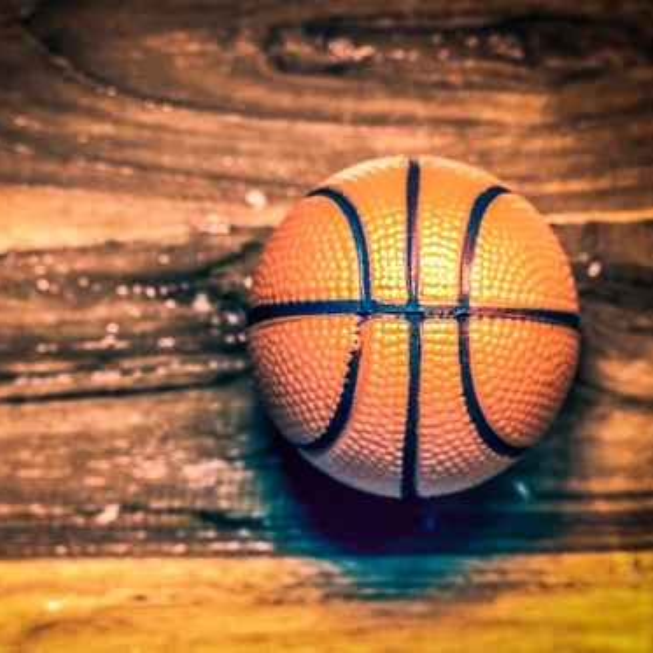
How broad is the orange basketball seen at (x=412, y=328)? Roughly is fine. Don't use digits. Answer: sixty-four millimetres
